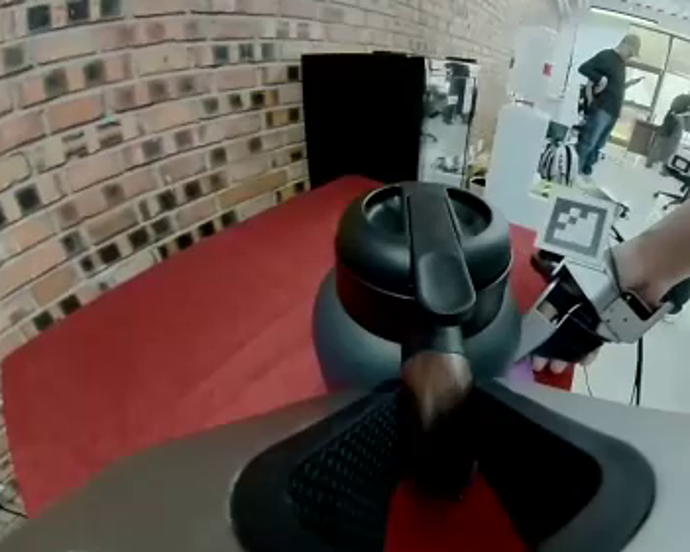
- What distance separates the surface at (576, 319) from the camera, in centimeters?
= 23.0
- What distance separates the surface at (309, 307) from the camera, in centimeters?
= 40.6
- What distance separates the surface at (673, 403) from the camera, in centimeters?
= 80.1
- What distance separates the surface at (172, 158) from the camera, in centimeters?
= 64.8
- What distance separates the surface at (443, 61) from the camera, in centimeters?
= 56.1
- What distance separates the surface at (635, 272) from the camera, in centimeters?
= 18.0
